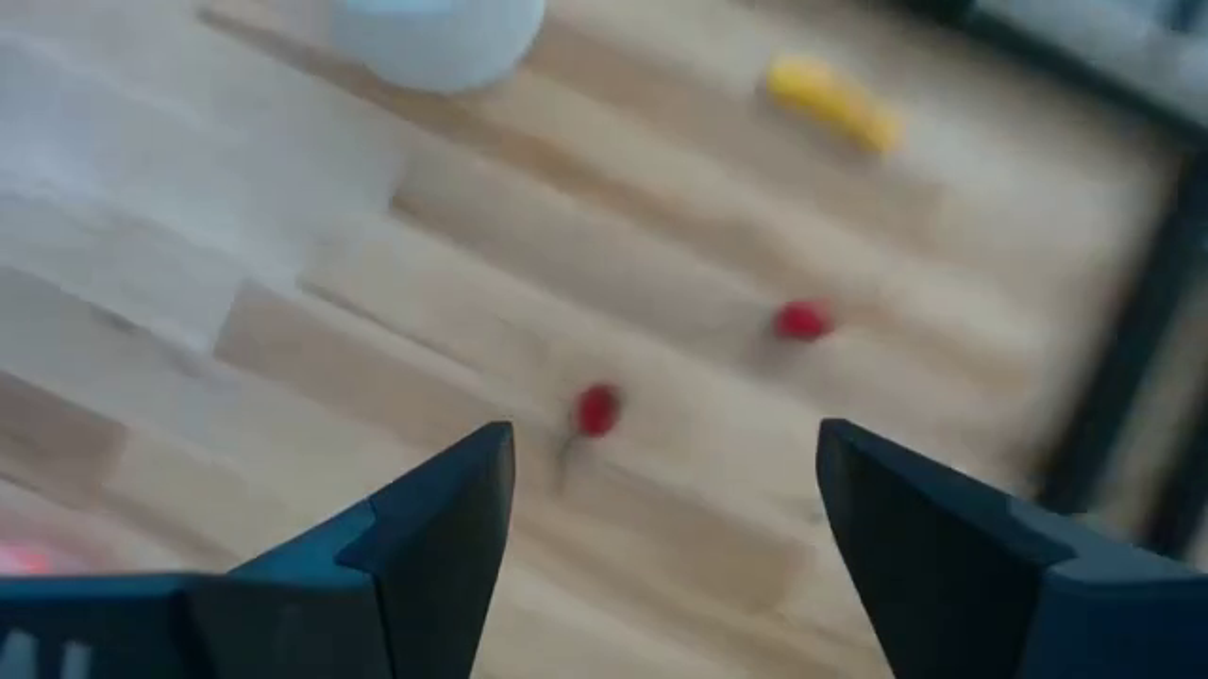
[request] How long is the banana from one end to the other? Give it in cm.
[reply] 7.2cm
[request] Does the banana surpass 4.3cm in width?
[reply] No
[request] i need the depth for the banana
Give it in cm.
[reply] 29.6cm
